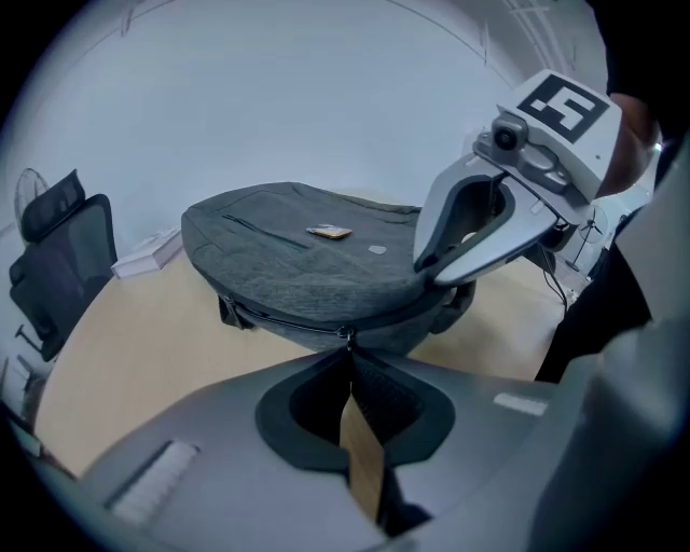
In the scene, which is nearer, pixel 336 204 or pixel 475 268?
pixel 475 268

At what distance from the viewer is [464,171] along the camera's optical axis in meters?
0.100

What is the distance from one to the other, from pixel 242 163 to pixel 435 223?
92.1cm

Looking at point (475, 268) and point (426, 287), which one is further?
point (426, 287)

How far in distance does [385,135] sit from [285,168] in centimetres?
59.9

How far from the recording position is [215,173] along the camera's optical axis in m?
0.601

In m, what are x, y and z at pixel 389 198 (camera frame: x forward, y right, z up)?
(0.699, 0.201, 0.338)

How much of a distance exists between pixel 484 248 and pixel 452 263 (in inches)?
0.92

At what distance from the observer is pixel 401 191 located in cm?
101.6

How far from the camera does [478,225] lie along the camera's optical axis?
13.2cm

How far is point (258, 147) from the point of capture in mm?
614

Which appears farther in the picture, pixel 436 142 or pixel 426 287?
pixel 436 142

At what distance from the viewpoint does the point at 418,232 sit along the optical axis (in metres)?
0.119

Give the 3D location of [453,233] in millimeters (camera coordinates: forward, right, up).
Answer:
(118, 88, 32)

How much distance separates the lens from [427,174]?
99.1cm

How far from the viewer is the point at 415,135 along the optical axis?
80.3cm

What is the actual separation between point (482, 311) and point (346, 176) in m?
0.920
